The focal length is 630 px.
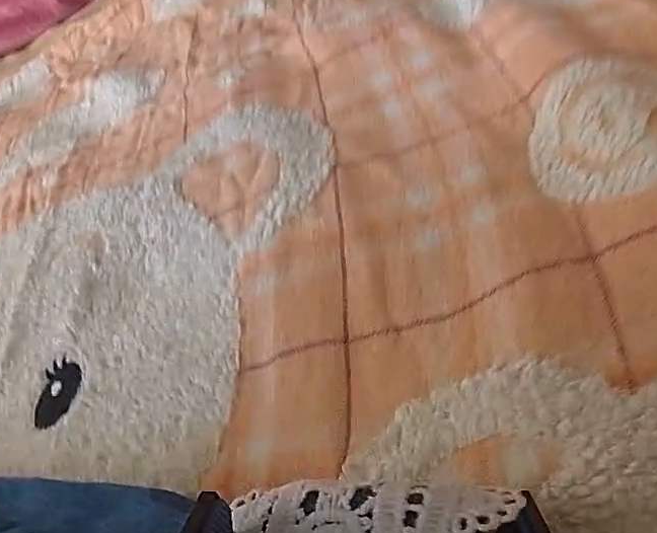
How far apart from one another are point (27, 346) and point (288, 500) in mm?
207

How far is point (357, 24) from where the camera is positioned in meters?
0.30

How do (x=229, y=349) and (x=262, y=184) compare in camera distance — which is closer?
(x=229, y=349)

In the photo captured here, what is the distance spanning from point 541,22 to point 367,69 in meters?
0.08

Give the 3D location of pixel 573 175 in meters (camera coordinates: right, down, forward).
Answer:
(0.071, -0.028, 0.174)

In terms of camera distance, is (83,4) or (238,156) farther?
(83,4)

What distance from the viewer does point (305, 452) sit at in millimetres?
160

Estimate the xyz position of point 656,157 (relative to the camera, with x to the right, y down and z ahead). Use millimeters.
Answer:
(94, -34, 162)

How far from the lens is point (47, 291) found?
0.29 meters

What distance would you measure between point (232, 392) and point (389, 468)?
0.206ft

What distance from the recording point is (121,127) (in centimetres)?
36.2

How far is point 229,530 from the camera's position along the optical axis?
10.7 cm

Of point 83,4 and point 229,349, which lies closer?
point 229,349

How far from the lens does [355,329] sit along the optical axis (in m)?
0.18

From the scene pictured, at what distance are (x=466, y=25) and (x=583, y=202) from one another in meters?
0.12

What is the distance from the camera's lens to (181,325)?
22.1 centimetres

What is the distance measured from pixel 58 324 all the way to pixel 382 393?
17.3 centimetres

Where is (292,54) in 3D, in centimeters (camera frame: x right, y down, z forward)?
(-1.9, -11.0, 30.9)

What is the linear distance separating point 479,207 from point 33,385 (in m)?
0.20

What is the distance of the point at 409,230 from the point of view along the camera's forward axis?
7.63 inches

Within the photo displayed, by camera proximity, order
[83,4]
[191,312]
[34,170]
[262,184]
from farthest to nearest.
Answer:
[83,4] > [34,170] > [262,184] > [191,312]

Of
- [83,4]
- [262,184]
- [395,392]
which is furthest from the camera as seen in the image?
[83,4]

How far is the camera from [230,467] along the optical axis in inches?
6.66
